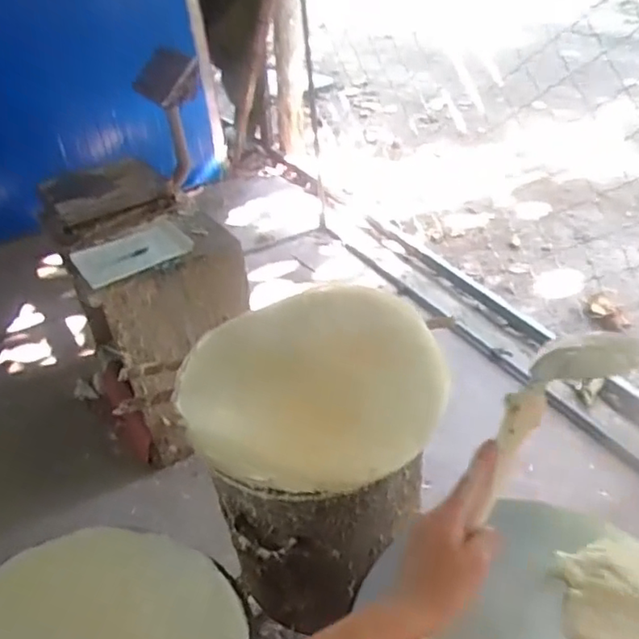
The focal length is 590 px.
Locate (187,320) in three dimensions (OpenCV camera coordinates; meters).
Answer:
(-0.370, 0.003, 1.659)

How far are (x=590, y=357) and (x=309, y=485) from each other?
40.5cm

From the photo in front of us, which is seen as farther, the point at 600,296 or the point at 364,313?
the point at 600,296

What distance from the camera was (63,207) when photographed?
1649 millimetres

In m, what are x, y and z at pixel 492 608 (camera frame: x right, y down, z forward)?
(0.180, 0.301, 0.615)

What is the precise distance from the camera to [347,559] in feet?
3.059

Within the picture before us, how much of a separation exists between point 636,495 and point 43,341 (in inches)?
89.85

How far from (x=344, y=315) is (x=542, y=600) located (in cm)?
45.2

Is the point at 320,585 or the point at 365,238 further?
the point at 365,238

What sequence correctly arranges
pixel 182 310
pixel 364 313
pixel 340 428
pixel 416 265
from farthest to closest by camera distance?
1. pixel 416 265
2. pixel 182 310
3. pixel 364 313
4. pixel 340 428

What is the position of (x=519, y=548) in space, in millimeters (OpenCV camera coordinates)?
(215, 245, 634)

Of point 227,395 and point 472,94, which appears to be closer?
point 227,395

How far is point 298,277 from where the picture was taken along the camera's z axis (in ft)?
9.520

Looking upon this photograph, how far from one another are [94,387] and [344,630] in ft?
6.671

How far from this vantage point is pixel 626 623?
0.599 metres

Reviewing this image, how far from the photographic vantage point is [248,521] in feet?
3.027

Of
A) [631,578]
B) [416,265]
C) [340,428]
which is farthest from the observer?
[416,265]

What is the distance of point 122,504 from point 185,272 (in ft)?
2.410

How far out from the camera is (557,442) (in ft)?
5.924

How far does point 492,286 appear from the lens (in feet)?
8.654

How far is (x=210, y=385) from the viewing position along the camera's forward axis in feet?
2.889

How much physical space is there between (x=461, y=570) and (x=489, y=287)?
2.301 metres

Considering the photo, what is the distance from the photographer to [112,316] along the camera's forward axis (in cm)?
154.2
